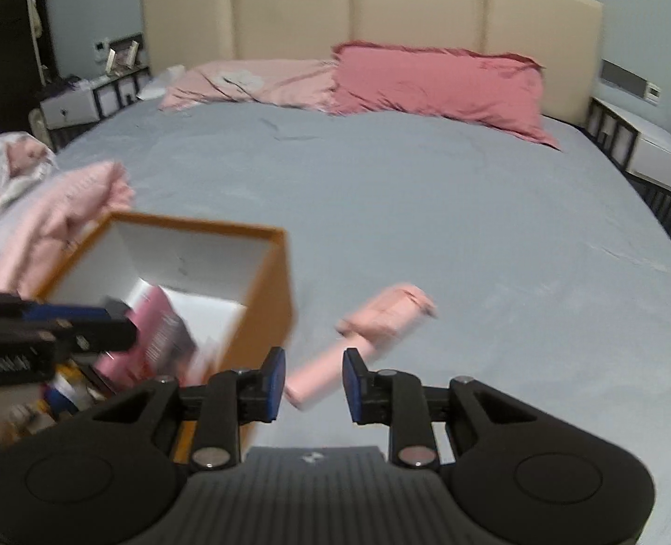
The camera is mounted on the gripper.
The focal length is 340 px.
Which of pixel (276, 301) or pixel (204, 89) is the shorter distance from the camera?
Pixel (276, 301) sits closer.

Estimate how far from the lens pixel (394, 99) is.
89.4 centimeters.

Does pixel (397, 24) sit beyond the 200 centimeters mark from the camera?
No.

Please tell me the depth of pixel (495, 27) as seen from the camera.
About 87.9 centimeters from the camera.

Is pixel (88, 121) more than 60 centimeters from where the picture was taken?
Yes.

